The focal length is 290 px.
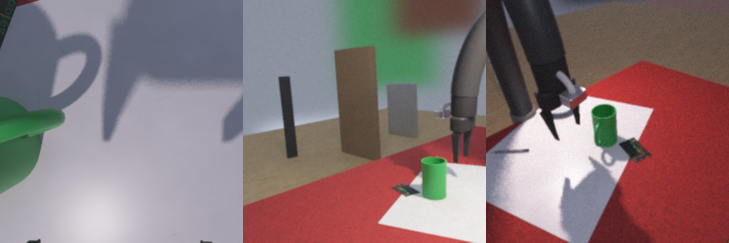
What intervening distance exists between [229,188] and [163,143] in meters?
0.06

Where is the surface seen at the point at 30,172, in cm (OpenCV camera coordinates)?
(-6.6, 3.8, 21.5)

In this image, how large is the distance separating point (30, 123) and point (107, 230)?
11.8cm

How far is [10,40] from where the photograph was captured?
0.21m

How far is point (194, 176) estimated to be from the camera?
20.2 cm

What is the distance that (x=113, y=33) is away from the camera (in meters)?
0.20

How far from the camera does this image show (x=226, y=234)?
7.98 inches

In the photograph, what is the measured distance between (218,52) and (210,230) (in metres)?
0.13

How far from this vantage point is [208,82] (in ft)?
0.65

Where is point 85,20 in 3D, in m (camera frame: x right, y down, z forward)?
(-0.025, -0.071, 0.204)

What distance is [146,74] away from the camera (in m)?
0.20

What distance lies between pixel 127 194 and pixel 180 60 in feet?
0.34

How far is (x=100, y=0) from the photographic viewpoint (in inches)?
7.94

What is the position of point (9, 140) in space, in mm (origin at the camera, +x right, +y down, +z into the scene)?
(-64, 11, 168)

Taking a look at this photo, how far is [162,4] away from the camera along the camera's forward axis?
0.648ft

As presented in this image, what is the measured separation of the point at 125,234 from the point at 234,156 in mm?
96

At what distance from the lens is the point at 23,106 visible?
21.2 cm

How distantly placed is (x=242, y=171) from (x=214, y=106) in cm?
5.0
